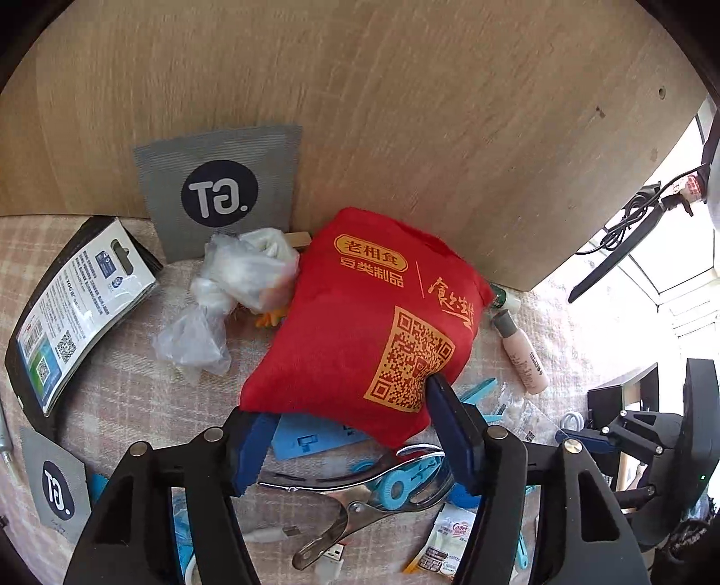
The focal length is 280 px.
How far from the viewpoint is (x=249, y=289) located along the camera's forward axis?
10.5 cm

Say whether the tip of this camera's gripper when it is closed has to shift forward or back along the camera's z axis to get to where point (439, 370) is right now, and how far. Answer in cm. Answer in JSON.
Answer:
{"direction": "back", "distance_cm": 2.2}

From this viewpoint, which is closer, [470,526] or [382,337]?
[382,337]

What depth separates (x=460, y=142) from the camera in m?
0.102

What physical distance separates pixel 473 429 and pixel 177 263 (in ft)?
0.526

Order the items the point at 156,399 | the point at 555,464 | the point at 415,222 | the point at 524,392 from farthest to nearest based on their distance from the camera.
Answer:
the point at 524,392
the point at 415,222
the point at 156,399
the point at 555,464

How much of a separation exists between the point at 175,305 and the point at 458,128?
0.532 ft

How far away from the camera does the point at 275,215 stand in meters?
0.132

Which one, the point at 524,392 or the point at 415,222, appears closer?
the point at 415,222

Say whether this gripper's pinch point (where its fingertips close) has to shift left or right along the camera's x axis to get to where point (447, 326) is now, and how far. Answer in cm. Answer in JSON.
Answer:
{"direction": "right", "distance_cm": 3.8}

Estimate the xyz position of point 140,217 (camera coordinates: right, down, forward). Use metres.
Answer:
(-0.132, -0.054, 0.125)

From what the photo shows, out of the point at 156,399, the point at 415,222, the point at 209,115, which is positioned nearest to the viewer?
the point at 209,115

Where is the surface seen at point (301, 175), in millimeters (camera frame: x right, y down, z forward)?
(-25, -61, 118)

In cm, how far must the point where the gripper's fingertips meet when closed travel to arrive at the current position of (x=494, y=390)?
11.0

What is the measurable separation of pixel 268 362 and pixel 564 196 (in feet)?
0.579

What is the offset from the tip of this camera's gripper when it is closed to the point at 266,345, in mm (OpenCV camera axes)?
(-45, -15, 4)

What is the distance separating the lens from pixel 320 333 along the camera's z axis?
0.090 meters

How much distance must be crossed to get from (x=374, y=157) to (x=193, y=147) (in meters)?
0.079

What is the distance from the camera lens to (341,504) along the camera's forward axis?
106 millimetres

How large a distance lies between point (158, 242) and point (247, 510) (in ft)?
0.507

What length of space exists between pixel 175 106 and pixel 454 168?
132mm

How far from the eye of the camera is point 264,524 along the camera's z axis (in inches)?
4.09

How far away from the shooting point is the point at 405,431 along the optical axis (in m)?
0.111

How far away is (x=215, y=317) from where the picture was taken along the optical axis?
0.105 metres

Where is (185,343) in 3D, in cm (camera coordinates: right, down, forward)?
(-6.7, 1.5, 9.4)

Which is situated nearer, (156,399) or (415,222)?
(156,399)

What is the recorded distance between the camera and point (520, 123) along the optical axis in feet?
0.289
